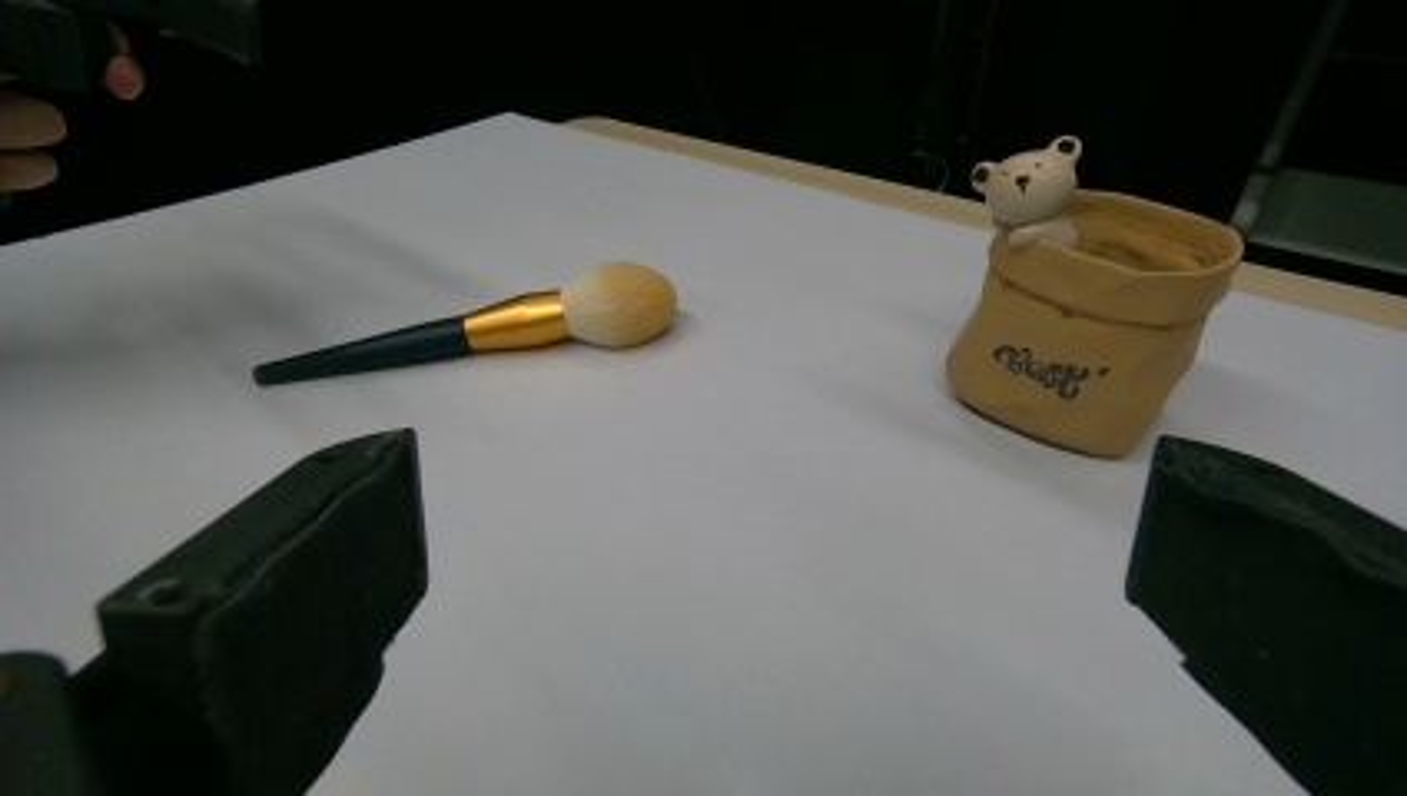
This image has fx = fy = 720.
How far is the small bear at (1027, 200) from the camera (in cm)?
23.5
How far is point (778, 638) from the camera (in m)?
0.21
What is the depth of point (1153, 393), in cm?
24.9
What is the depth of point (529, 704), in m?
0.19
